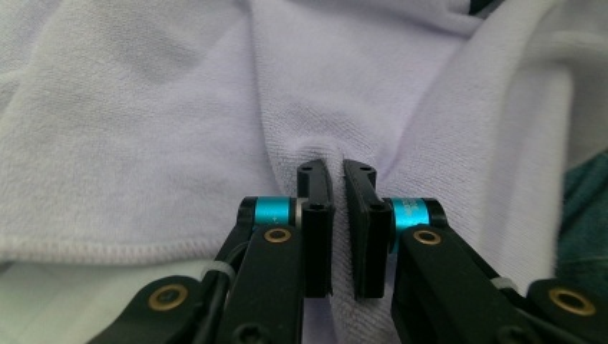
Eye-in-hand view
Less than 17 centimeters from the camera: is that where the spot at pixel (91,277) is?
1. Yes 2. No

1

Which of the spot at pixel (288,16) or the spot at pixel (273,78) is the shorter distance from the camera?
1. the spot at pixel (273,78) 2. the spot at pixel (288,16)

1

What depth does the camera see the spot at pixel (52,197) at?
1. 18 centimeters 2. 5 centimeters 3. 9 centimeters 4. 3 centimeters

3

How far is the spot at pixel (39,307) from me, looking through this camera?
1. 7 centimeters 2. 3 centimeters 3. 10 centimeters 4. 5 centimeters

3

